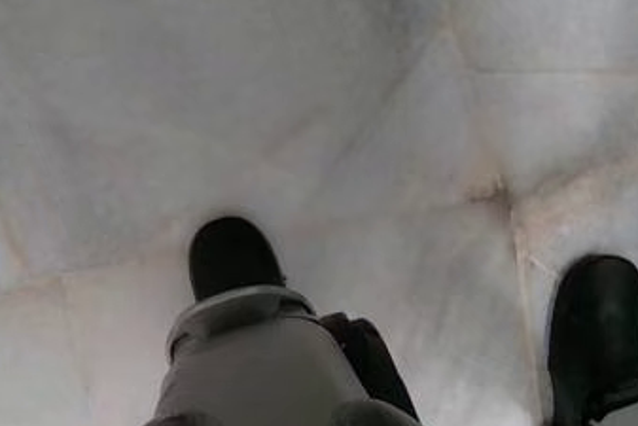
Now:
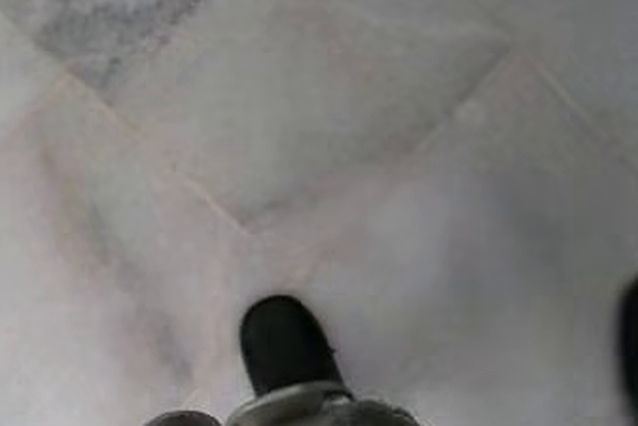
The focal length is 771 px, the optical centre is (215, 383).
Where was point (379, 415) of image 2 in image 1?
on the gripper
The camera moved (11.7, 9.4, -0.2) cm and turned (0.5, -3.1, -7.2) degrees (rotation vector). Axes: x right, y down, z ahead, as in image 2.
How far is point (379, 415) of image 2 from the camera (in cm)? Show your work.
In image 1: it moves with the camera, so can't triangulate
Estimated depth ≈ 9.0 cm
